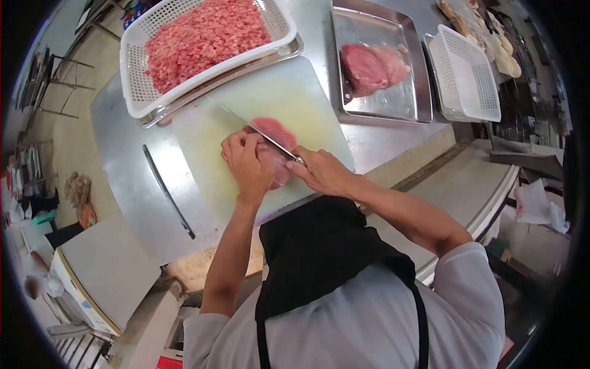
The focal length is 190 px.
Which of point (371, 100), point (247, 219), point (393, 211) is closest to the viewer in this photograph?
point (393, 211)

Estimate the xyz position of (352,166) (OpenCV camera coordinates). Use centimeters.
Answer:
(16.6, -3.1, 47.0)

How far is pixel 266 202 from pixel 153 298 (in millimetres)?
1498

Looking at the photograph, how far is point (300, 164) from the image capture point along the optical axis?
362 mm

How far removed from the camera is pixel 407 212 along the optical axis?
266 millimetres

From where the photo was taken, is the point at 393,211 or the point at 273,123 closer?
the point at 393,211

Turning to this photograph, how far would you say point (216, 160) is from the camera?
460 millimetres

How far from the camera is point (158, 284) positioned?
1140 millimetres

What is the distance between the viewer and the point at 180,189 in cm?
47.6

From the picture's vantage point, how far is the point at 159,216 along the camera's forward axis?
470mm

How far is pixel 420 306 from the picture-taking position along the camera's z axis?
0.130m

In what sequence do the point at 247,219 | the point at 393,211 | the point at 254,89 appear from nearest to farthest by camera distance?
the point at 393,211 < the point at 247,219 < the point at 254,89

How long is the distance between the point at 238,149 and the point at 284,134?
0.437 ft

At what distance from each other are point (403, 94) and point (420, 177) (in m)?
1.095

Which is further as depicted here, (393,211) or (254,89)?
(254,89)

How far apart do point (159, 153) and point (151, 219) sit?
213 mm

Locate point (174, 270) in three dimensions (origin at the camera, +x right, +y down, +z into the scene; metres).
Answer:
(-1.102, 0.890, 1.426)

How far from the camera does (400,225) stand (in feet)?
0.916

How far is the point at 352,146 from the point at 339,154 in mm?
65

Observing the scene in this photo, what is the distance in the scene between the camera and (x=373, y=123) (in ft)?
1.587

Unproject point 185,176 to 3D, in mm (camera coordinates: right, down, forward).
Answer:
(-281, -6, 464)

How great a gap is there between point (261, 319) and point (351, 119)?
0.494 m
